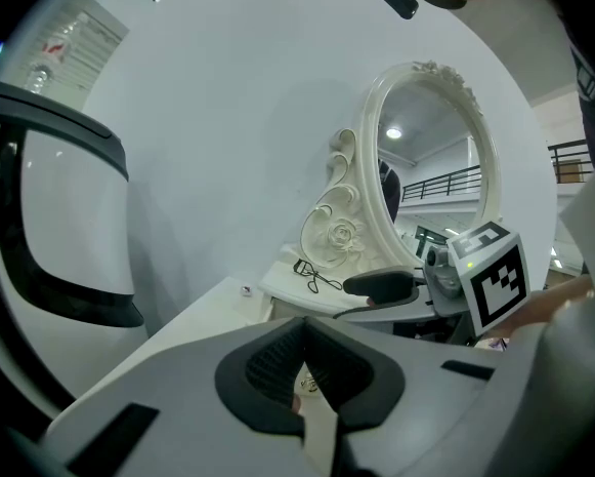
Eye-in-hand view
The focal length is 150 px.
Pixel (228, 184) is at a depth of 363 millimeters.
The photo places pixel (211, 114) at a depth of 335 millimeters.
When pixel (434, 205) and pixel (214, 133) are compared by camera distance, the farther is pixel (434, 205).
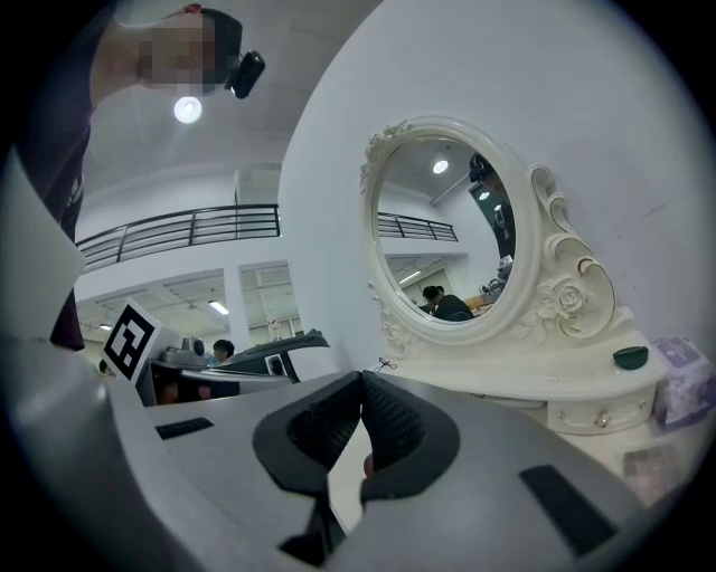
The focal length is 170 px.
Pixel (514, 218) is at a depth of 265 millimeters.
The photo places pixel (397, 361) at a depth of 590 millimeters.
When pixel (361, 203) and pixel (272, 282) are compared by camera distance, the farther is pixel (272, 282).
